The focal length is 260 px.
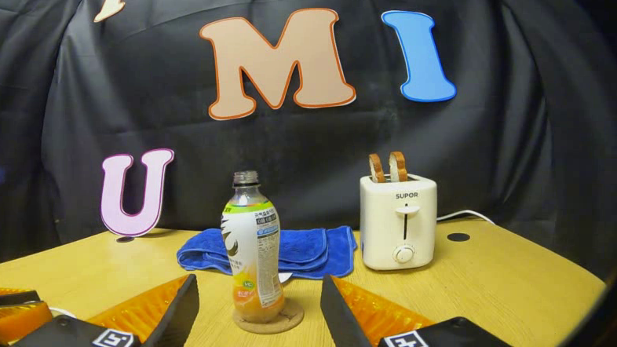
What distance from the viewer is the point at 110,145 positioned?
23.90 inches

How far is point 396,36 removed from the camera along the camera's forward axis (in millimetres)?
537

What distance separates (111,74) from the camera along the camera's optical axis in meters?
0.57

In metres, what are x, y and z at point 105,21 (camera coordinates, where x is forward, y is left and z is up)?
(0.538, 0.736, 0.676)

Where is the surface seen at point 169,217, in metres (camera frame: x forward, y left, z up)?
(0.649, 0.408, -0.153)

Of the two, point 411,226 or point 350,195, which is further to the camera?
point 350,195

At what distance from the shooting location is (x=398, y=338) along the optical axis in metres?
0.07

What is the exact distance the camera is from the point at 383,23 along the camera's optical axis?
1.749 ft

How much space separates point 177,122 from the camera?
23.30 inches

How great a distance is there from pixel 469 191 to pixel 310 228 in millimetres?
453

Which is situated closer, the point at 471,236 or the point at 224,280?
the point at 224,280

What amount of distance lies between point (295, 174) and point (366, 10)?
1.787 feet

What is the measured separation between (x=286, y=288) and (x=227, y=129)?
1.486 ft

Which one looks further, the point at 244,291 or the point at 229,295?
the point at 229,295

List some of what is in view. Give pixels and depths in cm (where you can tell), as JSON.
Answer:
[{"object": "toaster", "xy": [397, 210], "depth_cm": 35.9}, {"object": "table", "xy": [509, 290]}, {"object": "blue towel", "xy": [304, 252], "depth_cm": 45.2}, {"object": "coaster", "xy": [269, 321], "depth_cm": 26.2}, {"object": "water bottle", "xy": [251, 247]}]

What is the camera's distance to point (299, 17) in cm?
54.7

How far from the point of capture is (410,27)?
524 millimetres

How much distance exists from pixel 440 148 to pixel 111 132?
0.96m
